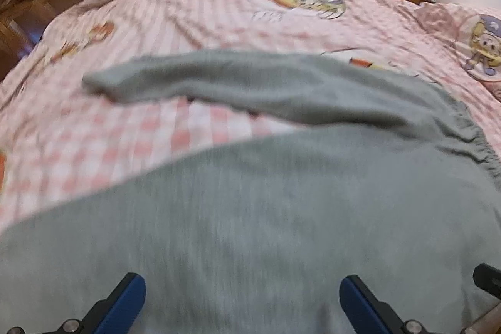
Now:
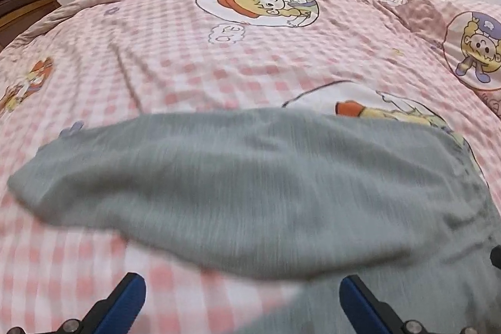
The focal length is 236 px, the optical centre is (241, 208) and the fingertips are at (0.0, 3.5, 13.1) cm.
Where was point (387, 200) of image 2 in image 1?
[387, 101]
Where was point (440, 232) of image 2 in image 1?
[433, 127]
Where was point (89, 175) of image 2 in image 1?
[165, 68]
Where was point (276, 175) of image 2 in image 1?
[305, 74]
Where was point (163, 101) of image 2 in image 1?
[219, 46]
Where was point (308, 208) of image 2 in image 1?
[327, 90]
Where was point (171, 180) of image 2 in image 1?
[230, 70]
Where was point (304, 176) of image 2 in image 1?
[325, 79]
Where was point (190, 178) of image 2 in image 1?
[244, 69]
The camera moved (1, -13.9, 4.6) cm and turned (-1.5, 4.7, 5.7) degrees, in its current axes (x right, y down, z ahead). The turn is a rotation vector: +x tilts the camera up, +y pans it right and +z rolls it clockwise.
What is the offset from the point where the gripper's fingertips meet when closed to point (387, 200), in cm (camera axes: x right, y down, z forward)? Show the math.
Same point in image 1: (387, 101)
Lens distortion: too large to triangulate
Depth ≈ 17.9 cm
Right of the camera ≈ 12.8 cm
Down from the camera ≈ -0.7 cm
From the fingertips = (right, down, depth) - fingertips = (12.8, -0.7, 17.9) - (0.0, 3.5, 13.1) = (12.8, -4.2, 4.8) cm
Between the fingers? no
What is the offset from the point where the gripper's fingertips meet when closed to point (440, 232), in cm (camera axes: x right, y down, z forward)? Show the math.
Same point in image 1: (433, 127)
Lens distortion: too large to triangulate
Depth ≈ 15.8 cm
Right of the camera ≈ 18.1 cm
Down from the camera ≈ 2.2 cm
From the fingertips = (right, down, depth) - fingertips = (18.1, 2.2, 15.8) - (0.0, 3.5, 13.1) = (18.1, -1.3, 2.7) cm
Between the fingers? no
